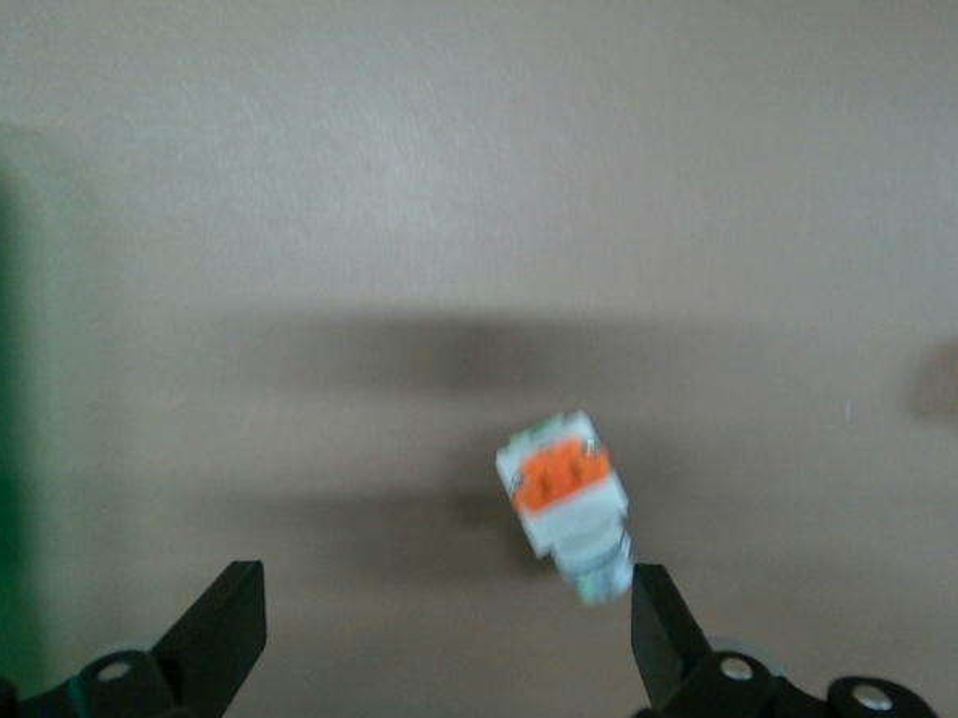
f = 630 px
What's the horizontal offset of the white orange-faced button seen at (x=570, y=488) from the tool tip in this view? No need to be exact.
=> Right by 4cm
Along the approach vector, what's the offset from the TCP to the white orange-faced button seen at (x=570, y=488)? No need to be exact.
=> 6cm
